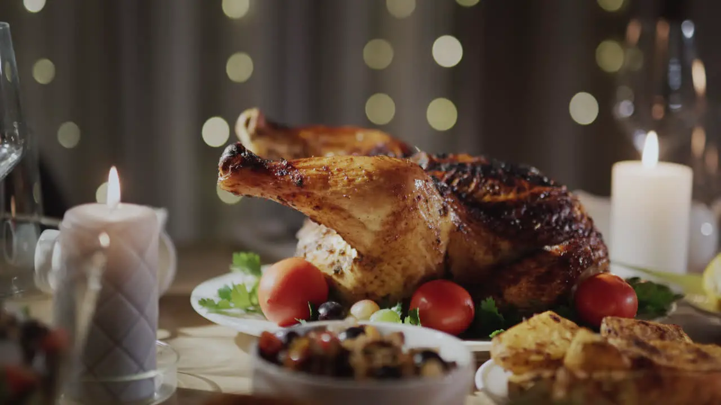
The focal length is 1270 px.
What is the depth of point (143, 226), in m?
0.76
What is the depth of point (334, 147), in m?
1.07
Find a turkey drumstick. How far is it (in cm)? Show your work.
Pixel: (357, 212)
Edges: (225, 150), (443, 258)
Span in the image = √((443 - 225)² + (258 - 150)²) = 243 px
Physical span ≈ 17.3 cm
Distance from the camera = focal length · physical span / span in the image = 1270 · 17.3 / 243 = 90.4 cm
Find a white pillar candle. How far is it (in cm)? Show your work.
Pixel: (115, 297)
Edges: (111, 170), (118, 401)
Span in the image = √((118 - 111)² + (401 - 170)²) = 231 px
Physical span ≈ 13.8 cm
Distance from the camera = focal length · physical span / span in the image = 1270 · 13.8 / 231 = 75.9 cm
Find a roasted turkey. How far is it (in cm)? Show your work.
Pixel: (417, 215)
Edges: (221, 161), (605, 267)
Span in the image = √((605 - 221)² + (267 - 161)²) = 398 px
Physical span ≈ 29.7 cm
Distance from the camera = focal length · physical span / span in the image = 1270 · 29.7 / 398 = 94.8 cm
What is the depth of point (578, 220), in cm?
98.4
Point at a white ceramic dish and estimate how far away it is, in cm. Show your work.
Pixel: (262, 323)
Edges: (194, 305), (673, 305)
Span in the image = 673 - 194 = 479 px
Physical span ≈ 34.4 cm
Distance from the camera = focal length · physical span / span in the image = 1270 · 34.4 / 479 = 91.2 cm
